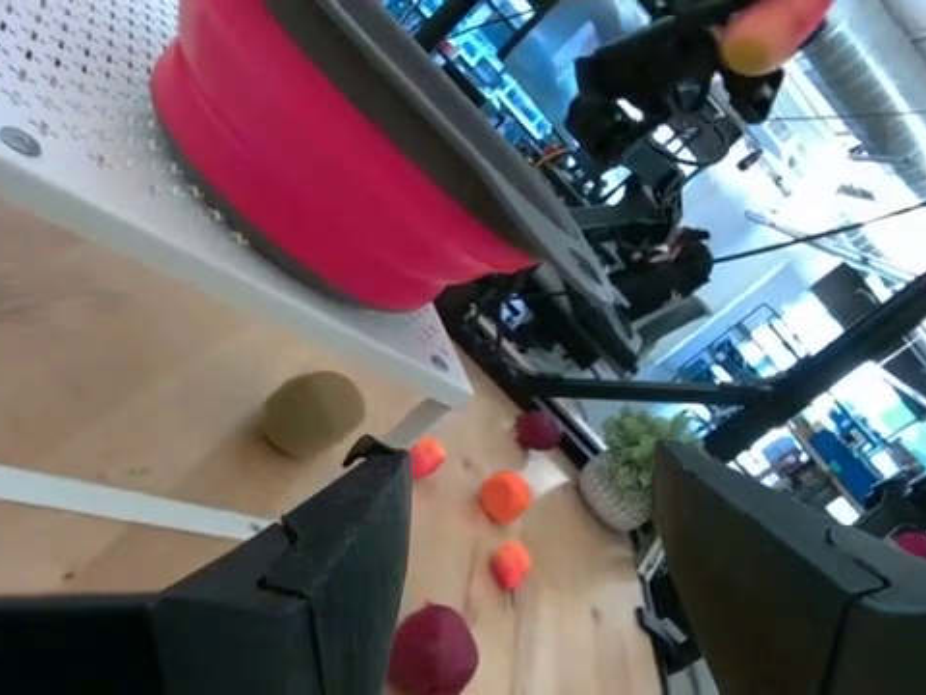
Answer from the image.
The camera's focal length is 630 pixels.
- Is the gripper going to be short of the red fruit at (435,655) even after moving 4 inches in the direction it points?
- Yes
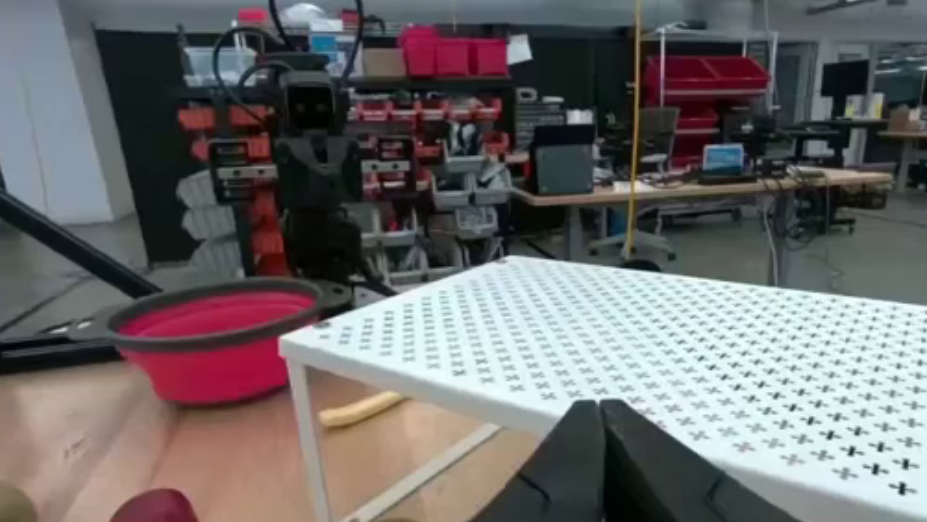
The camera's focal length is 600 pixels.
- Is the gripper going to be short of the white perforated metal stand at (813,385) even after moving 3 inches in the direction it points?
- Yes
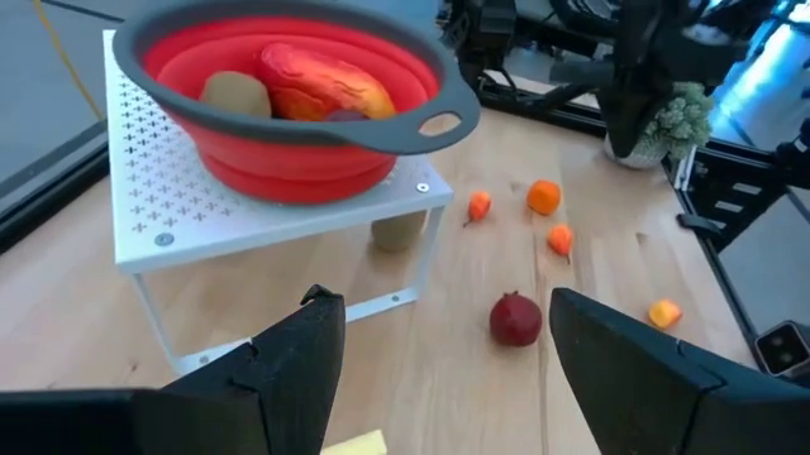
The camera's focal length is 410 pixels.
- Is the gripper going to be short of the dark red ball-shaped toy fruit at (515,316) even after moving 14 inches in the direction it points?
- No
